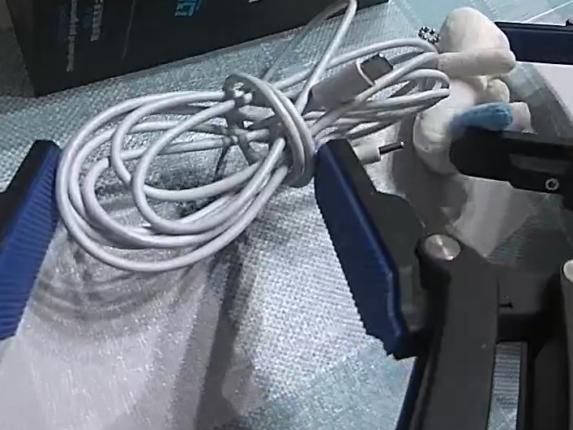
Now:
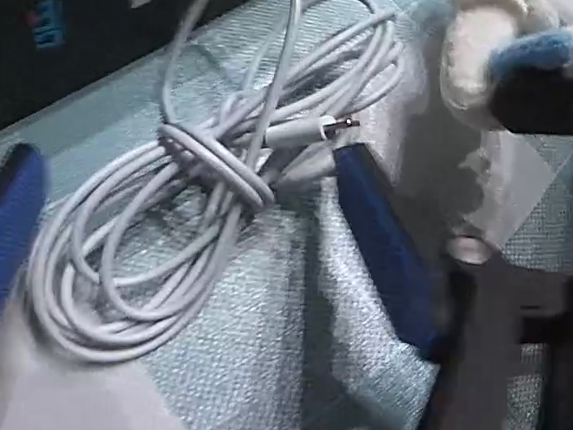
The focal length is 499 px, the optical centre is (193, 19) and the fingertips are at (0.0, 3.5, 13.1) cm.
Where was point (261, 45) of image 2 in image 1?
[326, 55]
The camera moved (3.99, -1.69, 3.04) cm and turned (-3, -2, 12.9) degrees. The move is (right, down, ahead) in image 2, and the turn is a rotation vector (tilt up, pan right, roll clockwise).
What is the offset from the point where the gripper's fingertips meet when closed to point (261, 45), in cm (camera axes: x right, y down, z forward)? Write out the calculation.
In image 1: (326, 55)
Lens distortion: small
With the camera's turn undone = (326, 55) rotated by (3, 2, -12.9) degrees = (346, -4)
Parallax in x = 346 - 261 = 85 px
Pixels from centre = 346 - 193 = 153 px
Depth = (focal length * move right - pixels from centre * move ahead) / parallax = (499 * 3.99 - 153 * 3.04) / 85 = (1991.01 - 465.12) / 85 = 1525.89 / 85 = 18.0 cm
Right of the camera = (x - centre x) * depth / focal length = (261 - 193) * 18.0 / 499 = 2.5 cm
Down from the camera = (y - centre y) * depth / focal length = (45 - 19) * 18.0 / 499 = 0.9 cm
From the fingertips = (right, down, depth) - fingertips = (2.5, 0.9, 18.0) - (0.0, 3.5, 13.1) = (2.5, -2.6, 4.9) cm
Would the fingertips close on that exact spot? no
